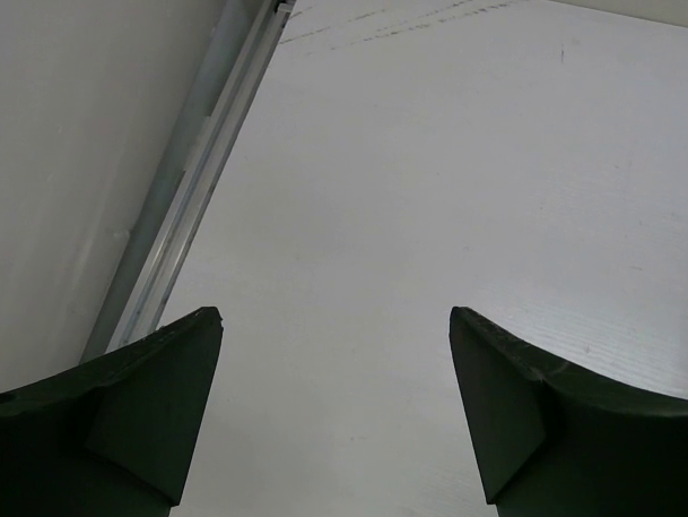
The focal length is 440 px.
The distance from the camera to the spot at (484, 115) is 44 centimetres.
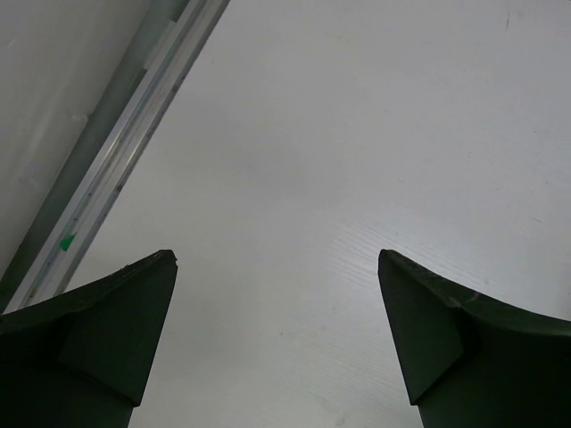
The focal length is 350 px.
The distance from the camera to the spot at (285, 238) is 34 centimetres.
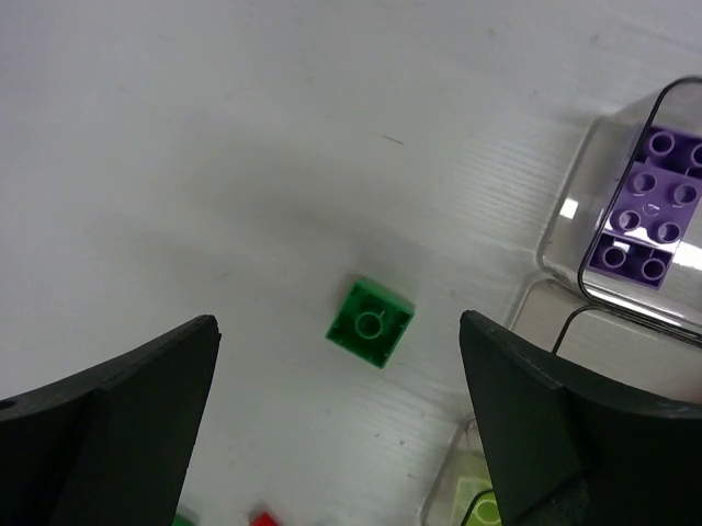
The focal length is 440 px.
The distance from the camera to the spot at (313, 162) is 22 centimetres.
